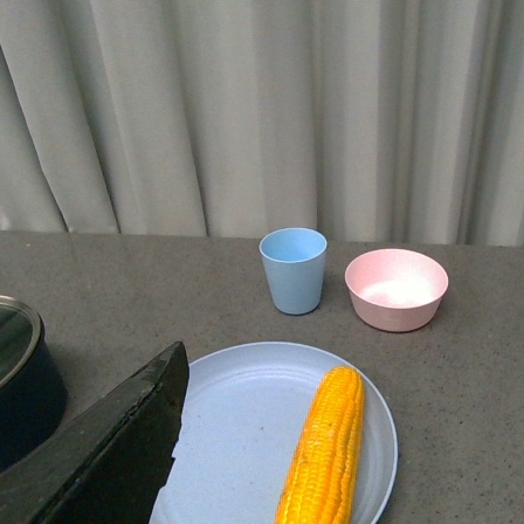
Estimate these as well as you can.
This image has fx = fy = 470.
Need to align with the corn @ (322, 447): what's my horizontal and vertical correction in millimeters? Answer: Left by 15 mm and down by 227 mm
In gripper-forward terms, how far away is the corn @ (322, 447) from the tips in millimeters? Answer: 146 mm
